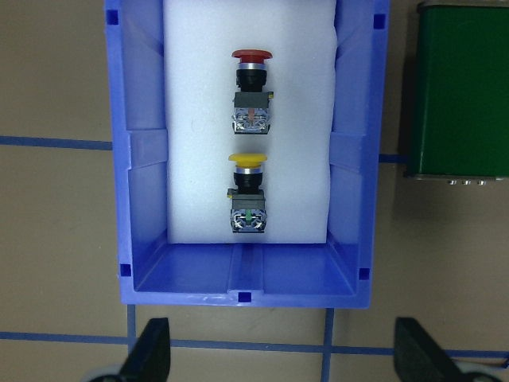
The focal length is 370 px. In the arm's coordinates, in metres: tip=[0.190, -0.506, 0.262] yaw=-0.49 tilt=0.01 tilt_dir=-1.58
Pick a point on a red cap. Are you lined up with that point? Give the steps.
Red cap: pixel (255, 56)
Going straight down, the gripper lands at: (268, 218)
Error right in the picture ≈ -0.010 m
Error up in the picture ≈ 0.159 m
Picture right, in the arm's axes = (cos(yaw), sin(yaw)) = (cos(-0.49), sin(-0.49)) = (0.882, -0.471)
Picture up, in the arm's axes = (-sin(yaw), cos(yaw)) = (0.471, 0.882)
Move = error right × picture right + error up × picture up = -0.010 × (0.882, -0.471) + 0.159 × (0.471, 0.882) = (0.066, 0.145) m
New position = tip + move = (0.190, -0.506) + (0.066, 0.145) = (0.256, -0.361) m
Length of the move = √(0.066² + 0.145²) = 0.159 m
Lined up (within 0.02 m)? 0.159 ≥ 0.02, so no
